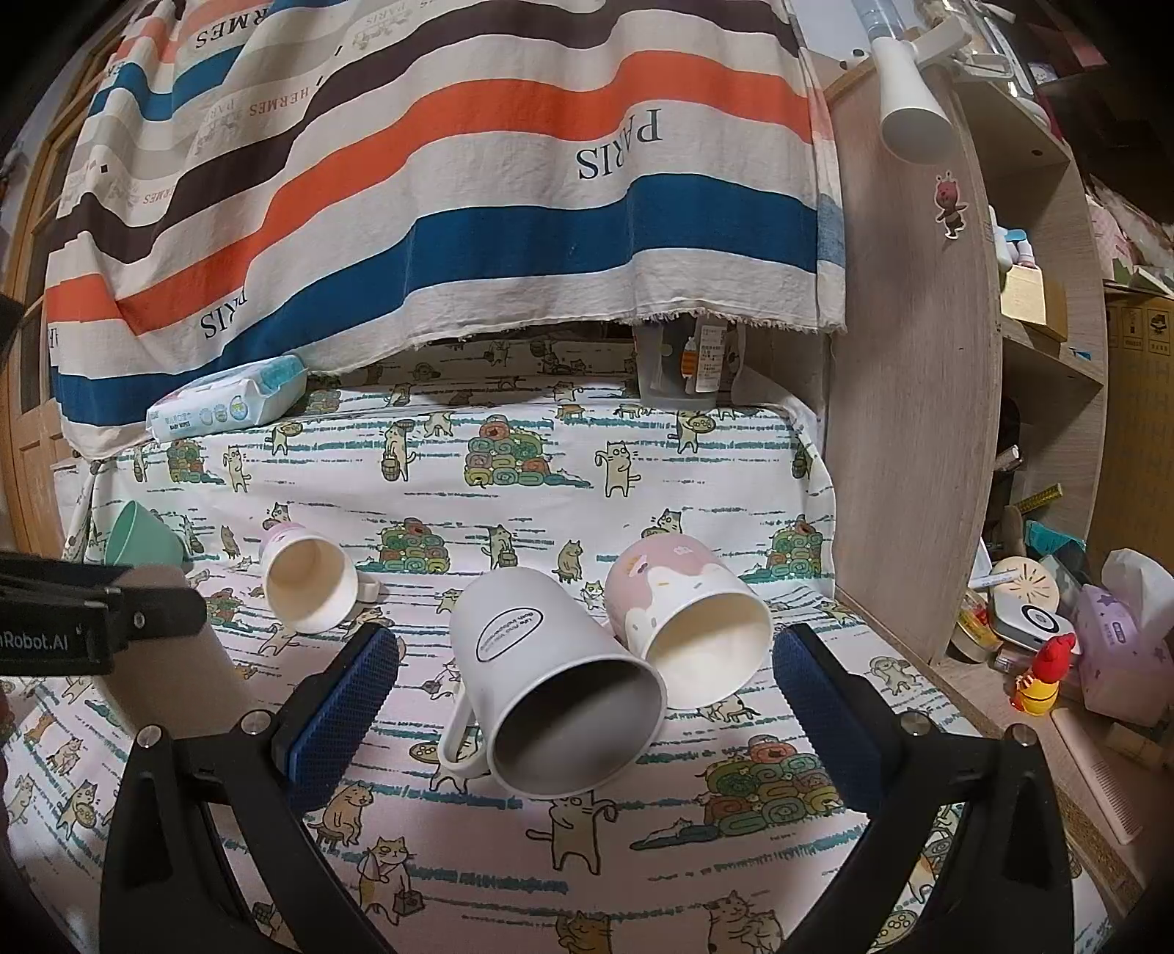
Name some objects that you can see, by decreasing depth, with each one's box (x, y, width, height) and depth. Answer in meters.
clear plastic container: [635, 315, 92, 96]; 0.368 m
wet wipes pack: [147, 355, 160, 88]; 0.359 m
small white mug: [260, 522, 119, 112]; 0.330 m
pink and white cup: [605, 534, 168, 175]; 0.225 m
gray mug: [437, 567, 229, 232]; 0.223 m

